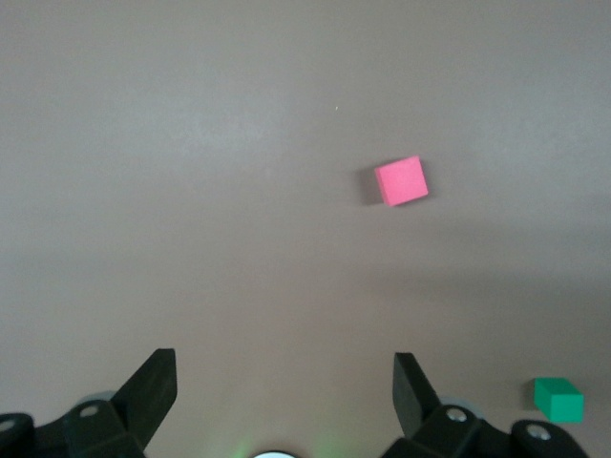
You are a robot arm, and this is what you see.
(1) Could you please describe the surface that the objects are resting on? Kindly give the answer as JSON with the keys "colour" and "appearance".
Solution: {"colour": "grey", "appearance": "plain and smooth, with soft reflections of light"}
(2) How far forward is the pink cube at (401,181), measured from the fingertips along where the gripper points?
Solution: 38.8 centimetres
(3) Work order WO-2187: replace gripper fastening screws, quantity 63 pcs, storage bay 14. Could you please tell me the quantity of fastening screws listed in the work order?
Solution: The work order lists 63 pcs of gripper fastening screws.
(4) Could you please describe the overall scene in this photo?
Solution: The photo looks down on a plain grey surface with a pink block near the upper right of centre and a green block towards the lower right. Two black gripper fingers reach in from the bottom edge, and part of a pale, rounded object shows between them.
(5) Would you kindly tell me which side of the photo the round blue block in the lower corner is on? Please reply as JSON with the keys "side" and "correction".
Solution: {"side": "right", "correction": "The block in the lower corner is green and has a boxy shape, rather than being round and blue."}
(6) The pink cube at (401,181) is the target. How far do I shift sideways and vertically to align?
Solution: Right: 14.6 centimetres / up: 10.4 centimetres
